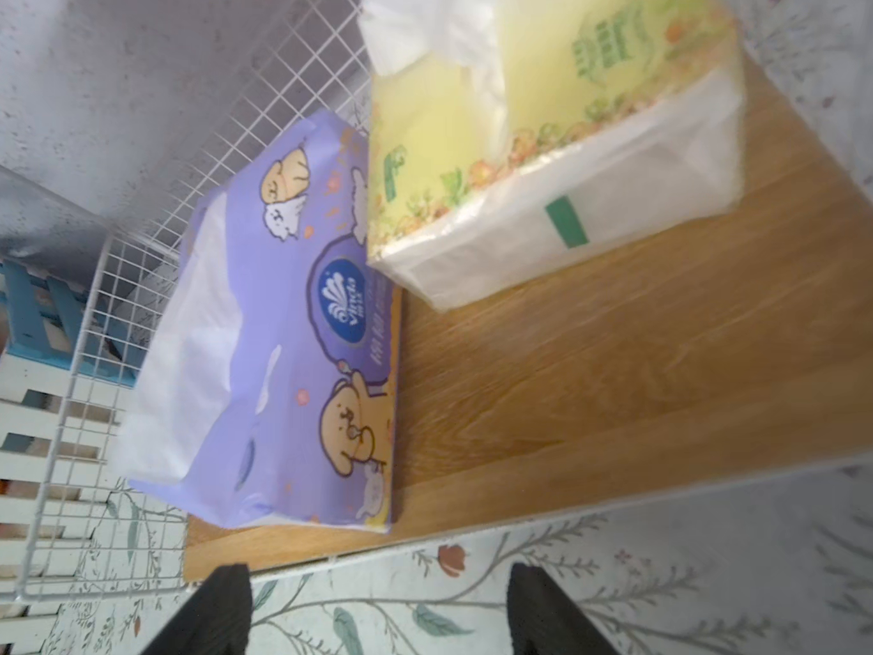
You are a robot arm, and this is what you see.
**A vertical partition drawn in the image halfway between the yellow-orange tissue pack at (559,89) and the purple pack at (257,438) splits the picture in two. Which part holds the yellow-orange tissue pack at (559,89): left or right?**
Right.

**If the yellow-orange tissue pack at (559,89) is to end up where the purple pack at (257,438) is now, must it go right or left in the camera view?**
Left.

